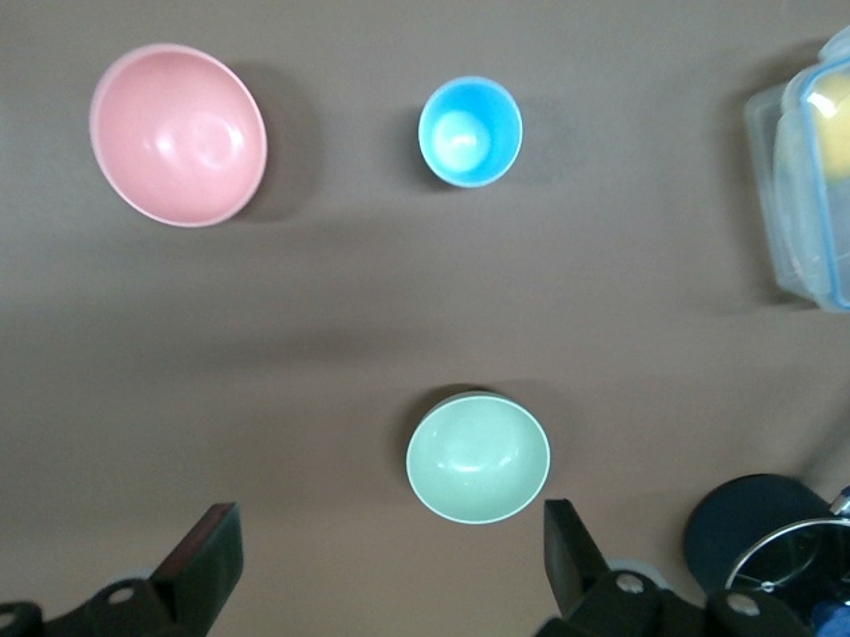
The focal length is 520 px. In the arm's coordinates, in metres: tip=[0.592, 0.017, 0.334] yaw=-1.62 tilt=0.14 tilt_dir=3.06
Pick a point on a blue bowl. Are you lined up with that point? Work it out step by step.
Blue bowl: pixel (470, 122)
Spot straight below the gripper: (414, 294)
Offset right in the picture: about 0.051 m
Offset up in the picture: about 0.153 m
Picture right, in the arm's axes = (cos(yaw), sin(yaw)) = (cos(-1.62), sin(-1.62)) = (-0.049, -0.999)
Picture up, in the arm's axes = (-sin(yaw), cos(yaw)) = (0.999, -0.049)
Move = offset right * picture right + offset up * picture up = 0.051 * (-0.049, -0.999) + 0.153 * (0.999, -0.049) = (0.150, -0.058) m
Target = tip + move = (0.592, 0.017) + (0.150, -0.058) = (0.742, -0.041) m
Distance to move = sqrt(0.150^2 + (-0.058)^2) = 0.161 m
Lined up (within 0.02 m)? 0.161 >= 0.02, so no
